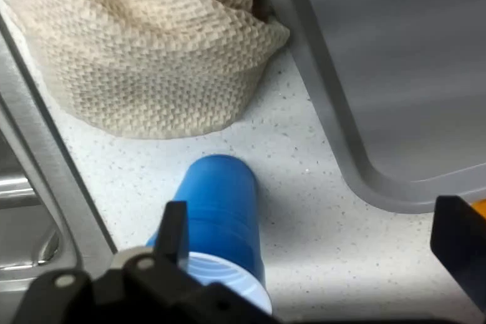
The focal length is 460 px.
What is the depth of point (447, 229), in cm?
14.7
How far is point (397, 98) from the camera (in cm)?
30.8
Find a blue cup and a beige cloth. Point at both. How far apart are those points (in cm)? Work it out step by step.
Blue cup: at (216, 190), depth: about 30.8 cm
Beige cloth: at (153, 46), depth: about 22.2 cm
Gap in the image plane: about 8.0 cm
Depth gap = 30.8 - 22.2 = 8.6 cm
Total distance = sqrt(gap in the image plane^2 + depth gap^2) = sqrt(8.0^2 + 8.6^2) = 11.7 cm
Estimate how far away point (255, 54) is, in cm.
24.4
